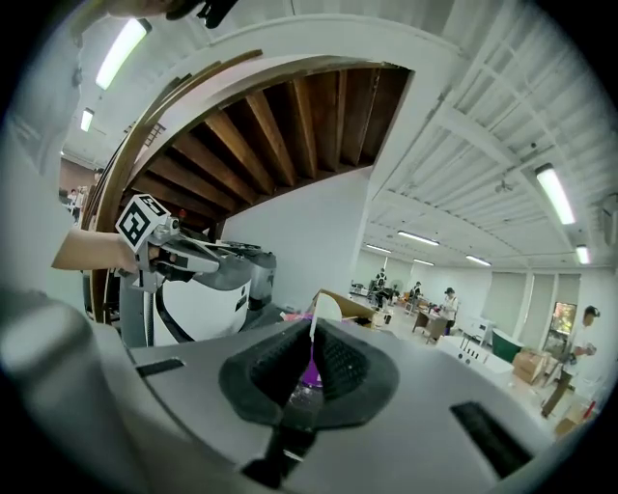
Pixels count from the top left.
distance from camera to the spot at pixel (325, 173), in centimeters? About 167.2 centimeters
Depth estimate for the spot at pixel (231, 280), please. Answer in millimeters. About 592 millimeters
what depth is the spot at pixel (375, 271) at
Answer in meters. About 4.976 meters
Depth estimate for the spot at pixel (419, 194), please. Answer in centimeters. About 201.2 centimeters
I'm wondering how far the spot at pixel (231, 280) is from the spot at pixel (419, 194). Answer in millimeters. About 2753 millimeters
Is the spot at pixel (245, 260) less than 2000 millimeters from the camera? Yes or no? Yes
